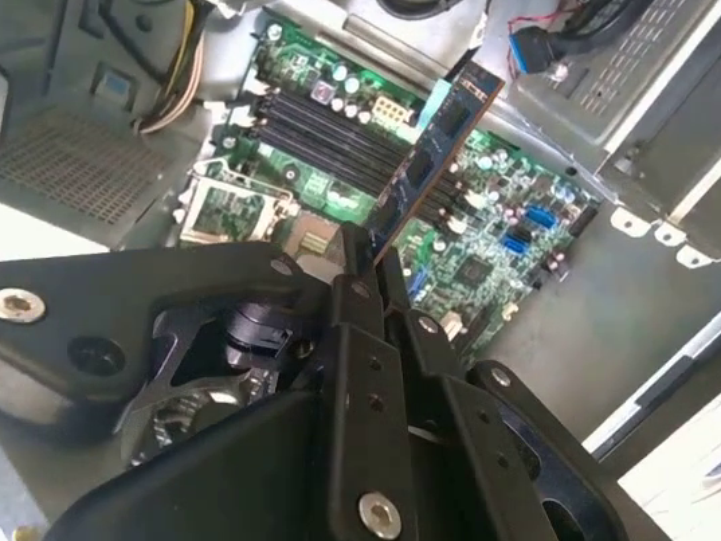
The ram seen at column 441, row 140 is how far from the camera?
Somewhere near 139 mm.
The point at column 369, row 526 is how far from the camera?
Somewhere near 60 mm.
The point at column 339, row 77 is how far from the camera?
Somewhere near 310 mm.
The point at column 269, row 132 is how far from the camera?
Somewhere near 326 mm.
The point at column 61, row 338 is how far from the camera?
Somewhere near 68 mm.
The point at column 713, row 167 is how far from the camera?
Somewhere near 209 mm.
At what distance from the camera does the point at column 451, row 403 appear?
91 mm, roughly.
How far are the point at column 339, row 77 and the ram seen at column 441, row 140 from each other?
Just about 191 mm.
